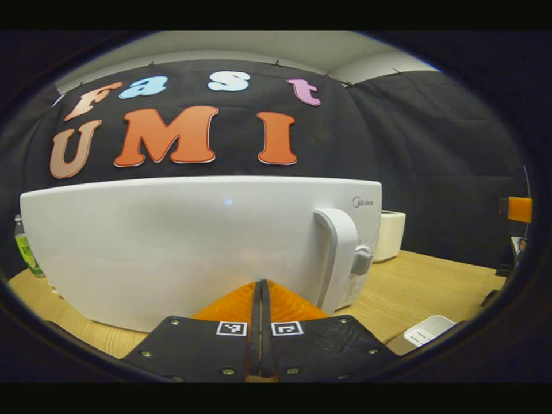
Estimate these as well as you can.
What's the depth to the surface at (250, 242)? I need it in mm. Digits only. 142
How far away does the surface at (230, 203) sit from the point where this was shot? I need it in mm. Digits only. 132
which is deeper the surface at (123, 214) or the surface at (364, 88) surface at (364, 88)
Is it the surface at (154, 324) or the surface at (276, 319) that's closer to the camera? surface at (276, 319)
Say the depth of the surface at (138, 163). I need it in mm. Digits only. 523
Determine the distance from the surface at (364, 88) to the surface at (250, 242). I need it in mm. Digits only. 1545
